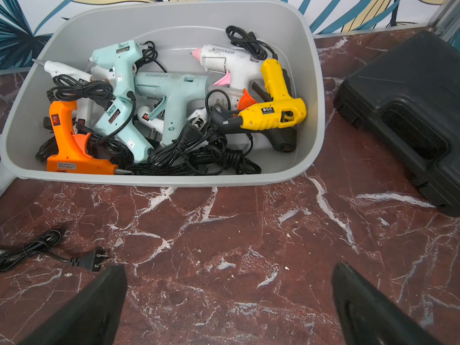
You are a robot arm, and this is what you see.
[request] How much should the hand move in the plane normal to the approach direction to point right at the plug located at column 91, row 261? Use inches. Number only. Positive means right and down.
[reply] -7.8, 7.3
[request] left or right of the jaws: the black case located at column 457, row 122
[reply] right
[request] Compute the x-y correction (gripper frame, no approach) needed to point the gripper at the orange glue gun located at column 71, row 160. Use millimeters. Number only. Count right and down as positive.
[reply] -237, 70
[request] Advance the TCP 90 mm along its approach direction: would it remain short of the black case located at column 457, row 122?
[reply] Yep
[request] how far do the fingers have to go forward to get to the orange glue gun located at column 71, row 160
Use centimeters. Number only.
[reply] 22.5
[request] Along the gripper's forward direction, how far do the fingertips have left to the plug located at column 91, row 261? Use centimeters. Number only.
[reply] 15.2
